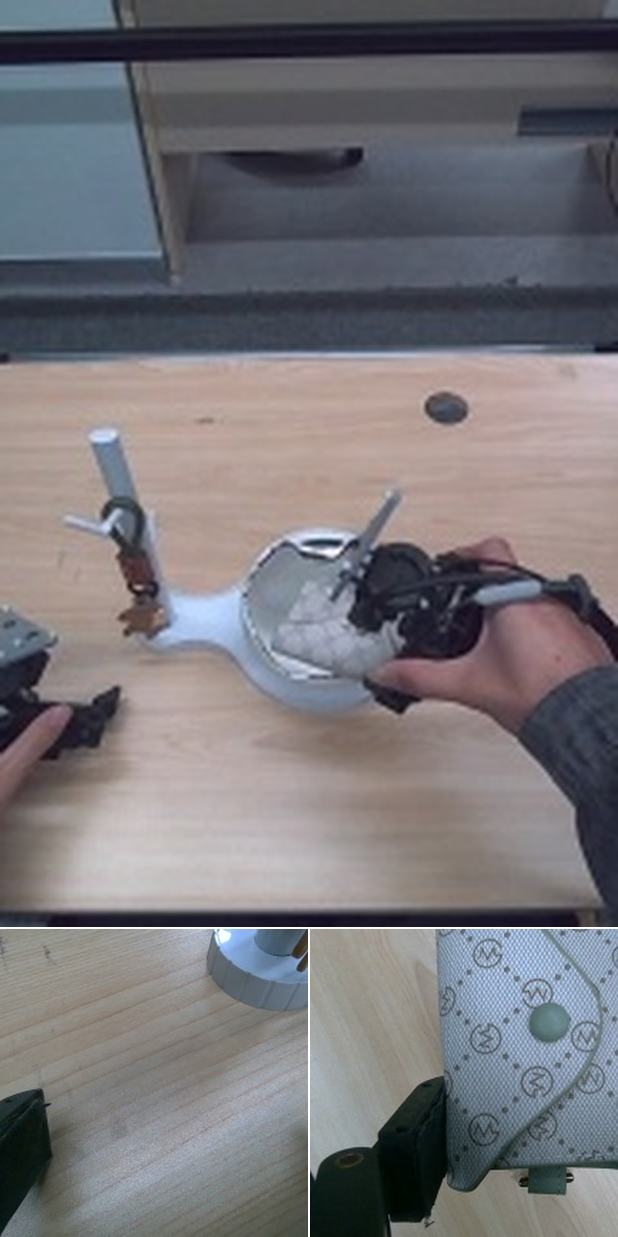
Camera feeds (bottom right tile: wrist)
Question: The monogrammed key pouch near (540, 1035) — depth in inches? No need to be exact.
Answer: 3 in.

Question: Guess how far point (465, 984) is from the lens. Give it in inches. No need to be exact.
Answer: 3 in.

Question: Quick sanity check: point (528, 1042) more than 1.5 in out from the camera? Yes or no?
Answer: Yes.

